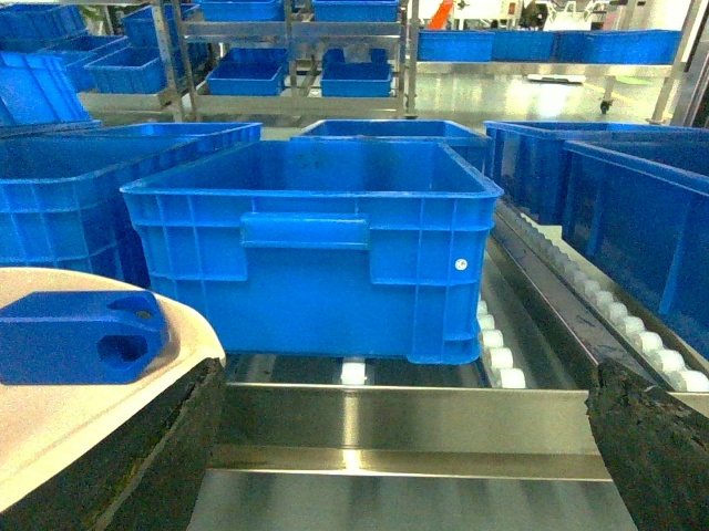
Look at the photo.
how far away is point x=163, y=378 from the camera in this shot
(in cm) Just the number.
26.5
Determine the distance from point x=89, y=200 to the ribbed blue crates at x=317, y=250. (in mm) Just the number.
239
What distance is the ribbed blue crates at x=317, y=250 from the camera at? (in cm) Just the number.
37.5
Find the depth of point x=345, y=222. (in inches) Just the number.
13.7
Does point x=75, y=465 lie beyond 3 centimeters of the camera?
Yes
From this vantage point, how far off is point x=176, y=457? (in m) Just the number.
0.079
